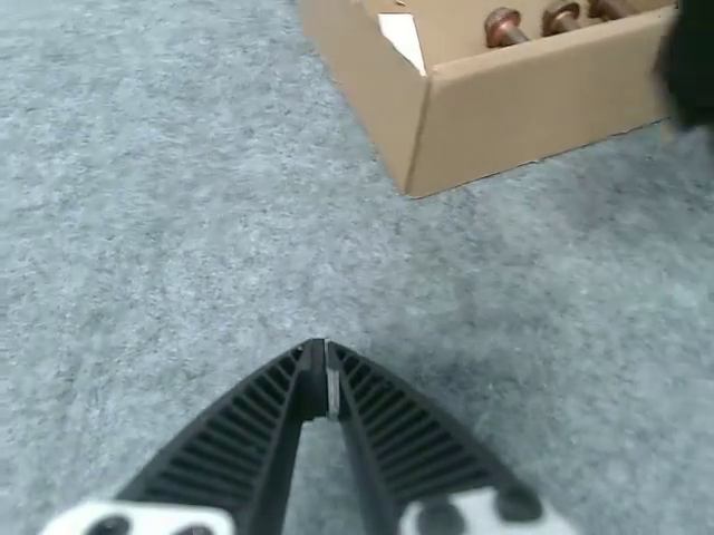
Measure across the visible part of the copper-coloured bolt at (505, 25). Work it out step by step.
Physical size: about 1.8 cm
Opposite edges: (485, 30), (519, 23)
Size in the image = sqrt((519 - 485)^2 + (30 - 23)^2) = 35 px
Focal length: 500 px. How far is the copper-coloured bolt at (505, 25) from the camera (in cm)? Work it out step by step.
Distance from the camera = focal length * physical size / size in the image = 500 * 1.8 / 35 = 25.7 cm
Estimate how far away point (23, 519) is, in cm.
15.7
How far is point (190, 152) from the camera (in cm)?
23.2
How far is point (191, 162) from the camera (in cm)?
22.9
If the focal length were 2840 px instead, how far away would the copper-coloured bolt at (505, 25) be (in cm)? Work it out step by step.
Distance from the camera = focal length * physical size / size in the image = 2840 * 1.8 / 35 = 146.1 cm
